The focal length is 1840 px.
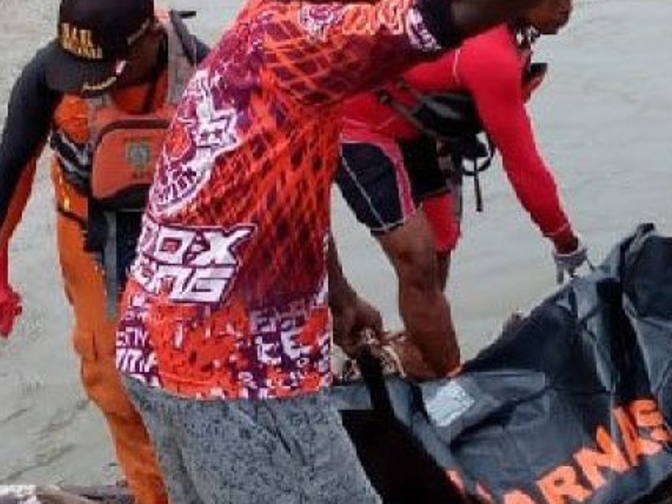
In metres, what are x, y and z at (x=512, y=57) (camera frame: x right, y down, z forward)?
(0.50, -0.55, 5.18)

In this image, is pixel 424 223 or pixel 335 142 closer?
pixel 335 142

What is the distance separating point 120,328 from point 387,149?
7.03ft

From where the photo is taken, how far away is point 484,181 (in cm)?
997

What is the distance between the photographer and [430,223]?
5.89 meters

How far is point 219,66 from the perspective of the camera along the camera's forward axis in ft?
10.2

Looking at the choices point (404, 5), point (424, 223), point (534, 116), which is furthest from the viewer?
point (534, 116)

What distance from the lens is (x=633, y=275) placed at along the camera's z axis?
463 cm

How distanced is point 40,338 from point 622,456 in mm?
4817

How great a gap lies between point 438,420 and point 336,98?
1.45 metres

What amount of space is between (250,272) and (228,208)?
12cm

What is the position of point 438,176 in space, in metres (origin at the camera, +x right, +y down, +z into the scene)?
(0.32, -0.24, 5.76)

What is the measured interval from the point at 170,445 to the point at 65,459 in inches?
175

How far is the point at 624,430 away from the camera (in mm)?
4430

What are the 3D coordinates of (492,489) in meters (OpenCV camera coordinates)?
(0.36, 0.54, 4.18)

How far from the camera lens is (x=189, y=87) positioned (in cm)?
320

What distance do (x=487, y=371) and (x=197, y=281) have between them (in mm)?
1487

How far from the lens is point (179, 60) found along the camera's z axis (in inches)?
184

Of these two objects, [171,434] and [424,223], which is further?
[424,223]

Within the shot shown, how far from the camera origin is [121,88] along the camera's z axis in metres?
4.70

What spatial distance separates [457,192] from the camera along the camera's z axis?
5.93 m

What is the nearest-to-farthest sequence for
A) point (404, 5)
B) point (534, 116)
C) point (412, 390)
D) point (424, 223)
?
point (404, 5) < point (412, 390) < point (424, 223) < point (534, 116)
